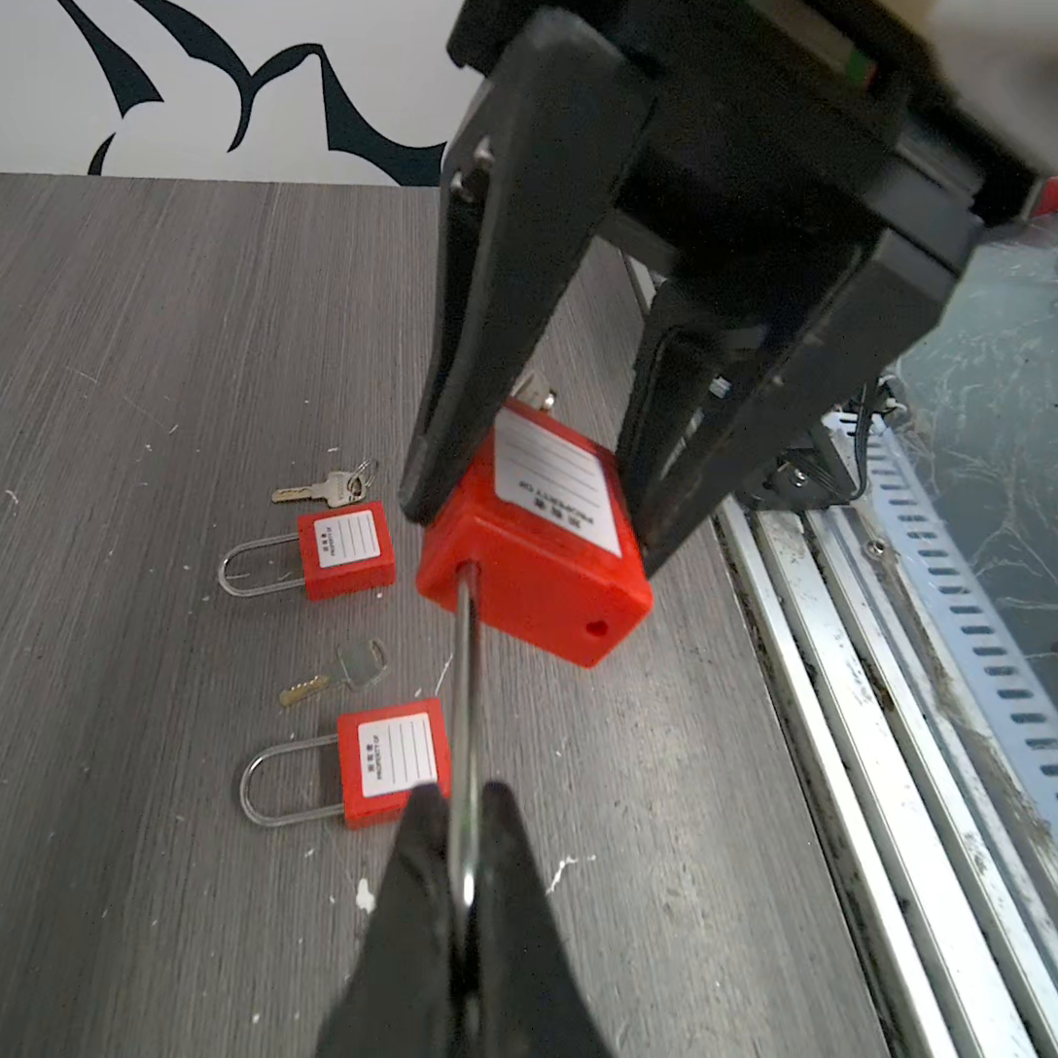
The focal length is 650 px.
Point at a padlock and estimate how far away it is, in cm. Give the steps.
Pixel: (531, 521)
Opposite edges: (457, 487), (651, 604)
Size in the image = √((651 - 457)² + (604 - 487)²) = 227 px
Real size ≈ 3.9 cm
Depth = focal length × real size / size in the image = 650 × 3.9 / 227 = 11.2 cm
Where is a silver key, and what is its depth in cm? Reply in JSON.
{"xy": [343, 489], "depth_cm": 37.3}
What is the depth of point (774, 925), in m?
0.259
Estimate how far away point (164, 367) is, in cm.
43.3
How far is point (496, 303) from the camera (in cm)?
10.4
